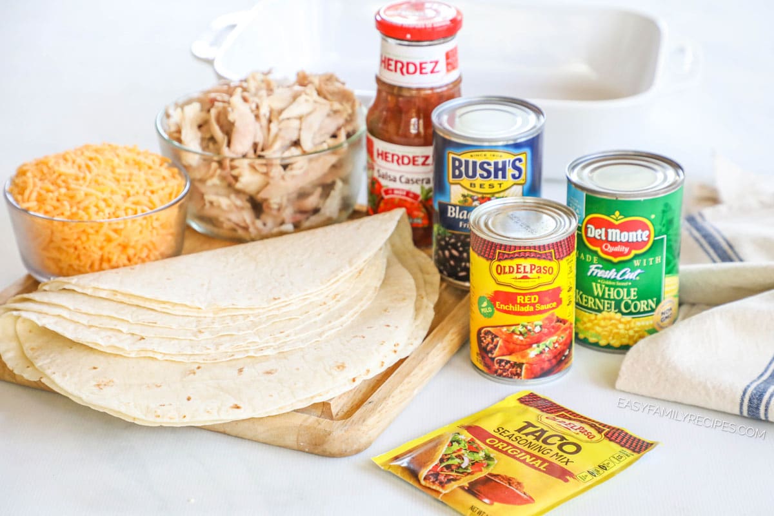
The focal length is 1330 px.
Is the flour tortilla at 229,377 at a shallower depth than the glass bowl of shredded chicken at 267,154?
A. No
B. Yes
B. Yes

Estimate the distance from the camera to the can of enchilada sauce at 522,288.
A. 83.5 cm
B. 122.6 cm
A. 83.5 cm

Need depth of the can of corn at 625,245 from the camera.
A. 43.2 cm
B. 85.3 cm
B. 85.3 cm

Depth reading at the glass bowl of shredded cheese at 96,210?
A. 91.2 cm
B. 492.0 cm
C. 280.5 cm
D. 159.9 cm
A. 91.2 cm

